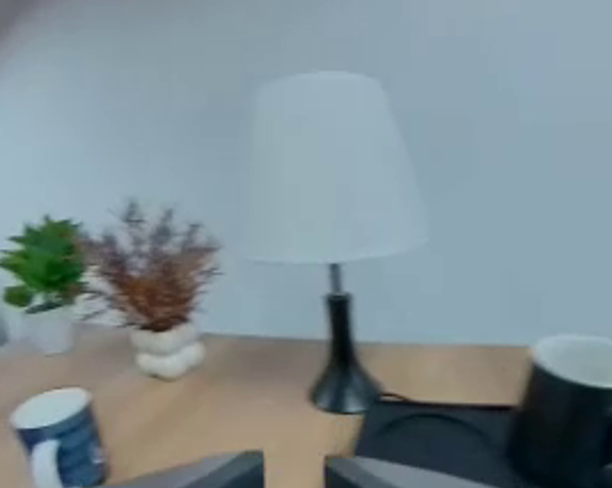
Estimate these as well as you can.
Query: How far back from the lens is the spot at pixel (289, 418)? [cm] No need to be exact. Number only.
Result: 37
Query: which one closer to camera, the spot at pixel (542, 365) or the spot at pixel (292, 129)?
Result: spot at pixel (542, 365)
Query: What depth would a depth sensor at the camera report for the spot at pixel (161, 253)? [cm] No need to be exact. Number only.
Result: 46
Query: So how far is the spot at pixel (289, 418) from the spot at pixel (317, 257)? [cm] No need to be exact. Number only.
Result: 21
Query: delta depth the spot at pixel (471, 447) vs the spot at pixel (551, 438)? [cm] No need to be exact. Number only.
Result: 4
